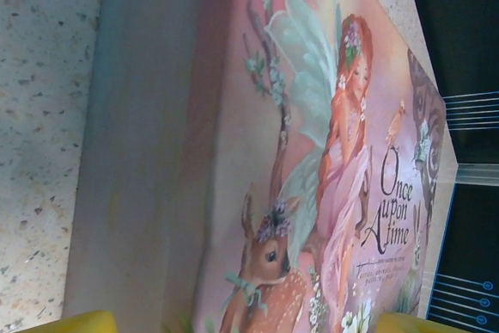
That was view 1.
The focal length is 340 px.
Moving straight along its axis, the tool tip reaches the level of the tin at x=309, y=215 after 0.043 metres.
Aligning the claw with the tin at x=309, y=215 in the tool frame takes 0.024 metres right and 0.013 metres up.
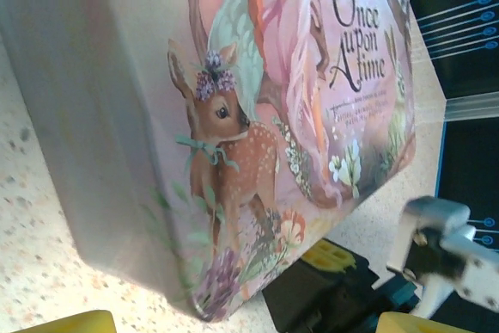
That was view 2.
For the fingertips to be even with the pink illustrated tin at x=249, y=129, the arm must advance 0.050 metres.
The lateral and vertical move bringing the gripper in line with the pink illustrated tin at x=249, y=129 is 0.001 metres right and 0.043 metres up.
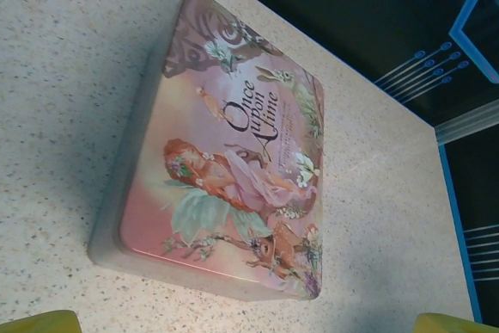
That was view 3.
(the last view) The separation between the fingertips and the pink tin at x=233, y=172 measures 0.181 metres.
